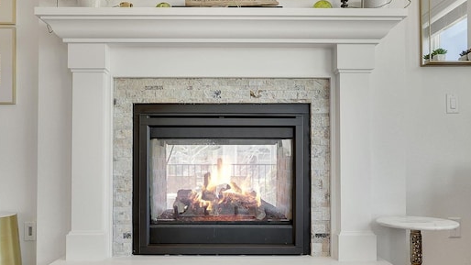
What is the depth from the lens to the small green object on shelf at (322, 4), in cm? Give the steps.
Opposite edges: (313, 5), (332, 5)
Actual size parallel to the image plane ≈ 9.9 cm
Size in the image = 332 − 313 = 19 px
Focal length ≈ 400 px
Depth = focal length × actual size / size in the image = 400 × 9.9 / 19 = 208.4 cm
